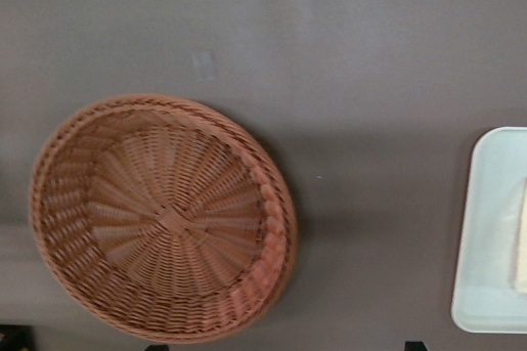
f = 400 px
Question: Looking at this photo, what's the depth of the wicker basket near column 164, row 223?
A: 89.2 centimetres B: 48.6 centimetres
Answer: B

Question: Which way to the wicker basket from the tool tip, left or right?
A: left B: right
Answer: A

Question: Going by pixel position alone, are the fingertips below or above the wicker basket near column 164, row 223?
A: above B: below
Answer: B

